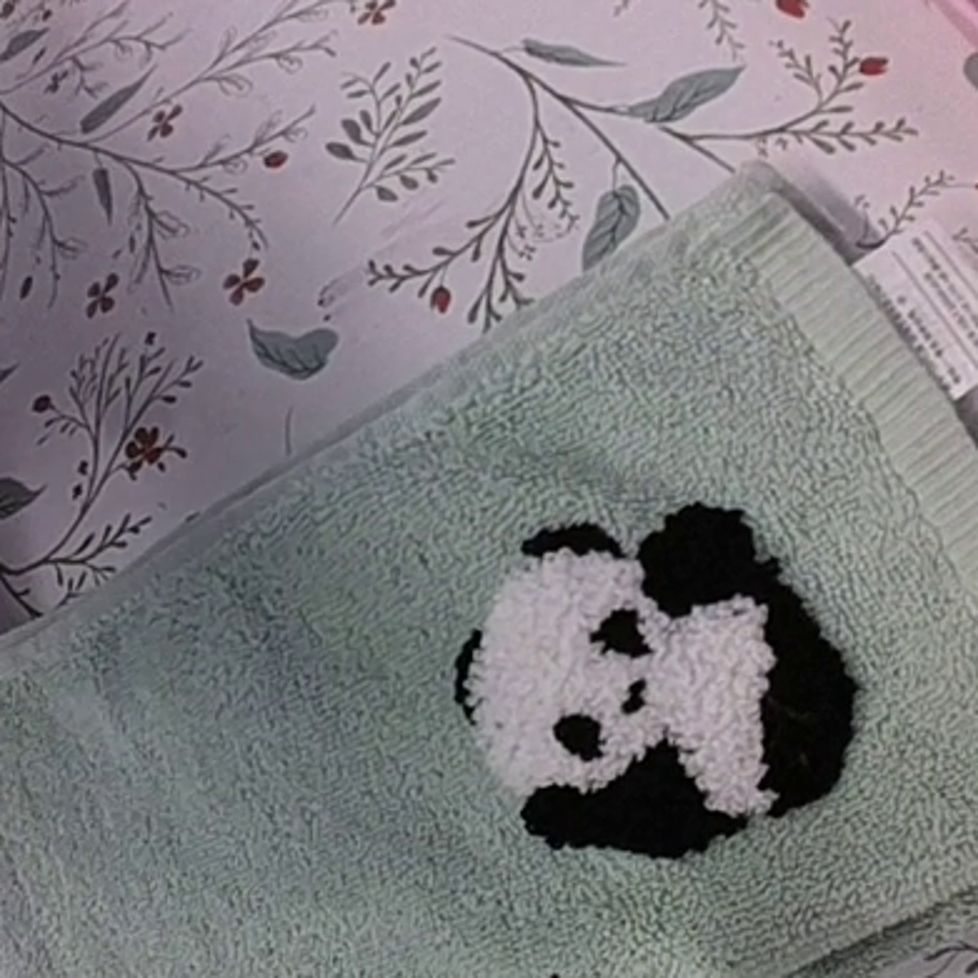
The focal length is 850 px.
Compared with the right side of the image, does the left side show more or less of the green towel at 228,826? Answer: more
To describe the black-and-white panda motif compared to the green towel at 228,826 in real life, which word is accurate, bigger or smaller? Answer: smaller
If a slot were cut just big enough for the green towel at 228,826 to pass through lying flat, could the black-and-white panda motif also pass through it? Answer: yes
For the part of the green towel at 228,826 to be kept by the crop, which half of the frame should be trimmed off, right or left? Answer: right
